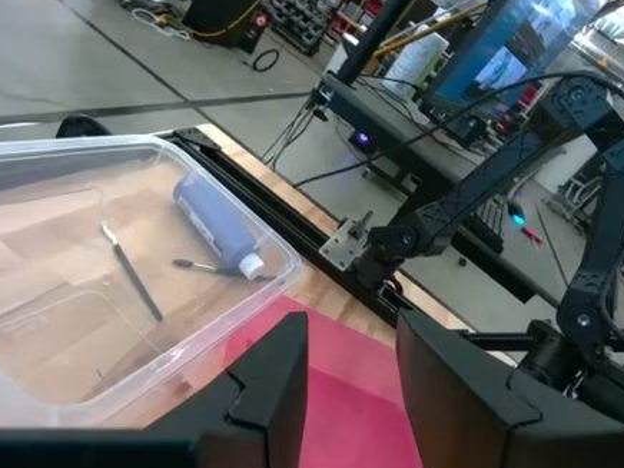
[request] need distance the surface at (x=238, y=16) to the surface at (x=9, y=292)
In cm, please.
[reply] Measured in 3D, the distance from the surface at (x=238, y=16) to the surface at (x=9, y=292) is 470.1 cm.
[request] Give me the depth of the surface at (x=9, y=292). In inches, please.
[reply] The surface at (x=9, y=292) appears at a camera distance of 15.1 in.
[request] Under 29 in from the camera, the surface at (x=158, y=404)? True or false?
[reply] true
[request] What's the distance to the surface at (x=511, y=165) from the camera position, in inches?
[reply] The estimated depth of the surface at (x=511, y=165) from the camera is 22.8 in.
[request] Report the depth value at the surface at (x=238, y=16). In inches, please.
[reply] From the viewpoint of this photo, the surface at (x=238, y=16) is 178.6 in away.
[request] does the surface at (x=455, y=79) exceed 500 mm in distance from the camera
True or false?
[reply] true
